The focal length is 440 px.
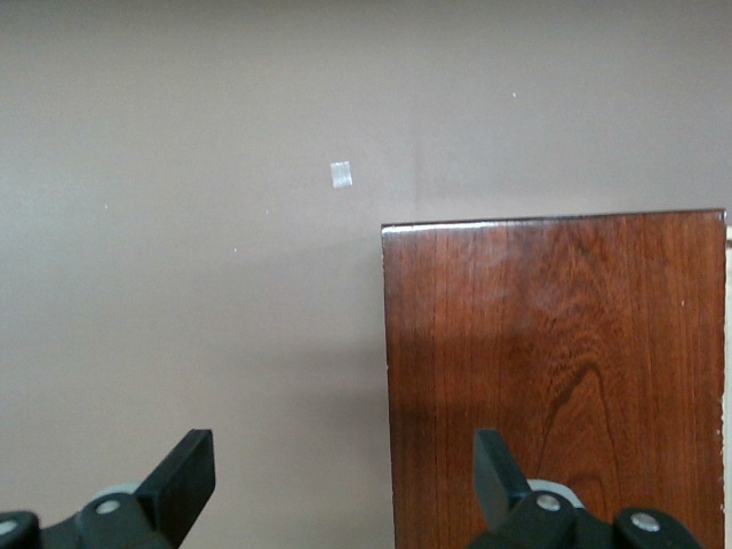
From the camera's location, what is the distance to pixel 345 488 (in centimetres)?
58.3

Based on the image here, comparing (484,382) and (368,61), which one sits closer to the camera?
(484,382)

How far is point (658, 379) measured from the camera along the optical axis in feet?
1.11

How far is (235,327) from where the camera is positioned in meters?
0.58

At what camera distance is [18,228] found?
597 mm

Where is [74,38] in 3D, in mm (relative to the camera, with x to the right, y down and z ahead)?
(-382, -313, 571)

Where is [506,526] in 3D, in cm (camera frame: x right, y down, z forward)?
(3.1, 5.6, 9.9)

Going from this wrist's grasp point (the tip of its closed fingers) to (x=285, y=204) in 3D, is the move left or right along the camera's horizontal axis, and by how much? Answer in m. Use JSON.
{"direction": "left", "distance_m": 0.097}

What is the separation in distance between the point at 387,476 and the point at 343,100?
0.48 meters

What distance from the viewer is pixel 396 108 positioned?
21.35 inches

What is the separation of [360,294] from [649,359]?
32.2cm

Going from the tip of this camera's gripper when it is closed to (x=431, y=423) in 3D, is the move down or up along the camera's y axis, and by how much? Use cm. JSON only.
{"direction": "down", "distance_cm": 5.3}

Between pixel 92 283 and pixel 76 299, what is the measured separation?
0.108 ft

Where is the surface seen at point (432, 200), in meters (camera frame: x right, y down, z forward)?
(0.078, -0.097, 0.548)

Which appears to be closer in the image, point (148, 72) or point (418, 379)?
point (418, 379)

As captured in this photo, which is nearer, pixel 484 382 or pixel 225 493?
pixel 484 382

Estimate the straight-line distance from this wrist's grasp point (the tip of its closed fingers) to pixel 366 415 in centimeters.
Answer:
42.5

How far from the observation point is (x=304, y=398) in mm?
579

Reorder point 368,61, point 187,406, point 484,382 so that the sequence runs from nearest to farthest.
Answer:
point 484,382 < point 368,61 < point 187,406

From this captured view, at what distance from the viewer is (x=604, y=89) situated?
518 mm

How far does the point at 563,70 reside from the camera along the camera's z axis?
1.708ft

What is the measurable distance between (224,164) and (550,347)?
0.44 metres

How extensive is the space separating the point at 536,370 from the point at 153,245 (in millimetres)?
493

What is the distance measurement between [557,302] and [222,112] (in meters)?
0.46

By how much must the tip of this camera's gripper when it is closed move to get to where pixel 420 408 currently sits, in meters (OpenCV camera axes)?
(0.051, 0.041, 0.189)

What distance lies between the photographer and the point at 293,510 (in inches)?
23.31

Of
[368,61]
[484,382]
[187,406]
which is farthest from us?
[187,406]
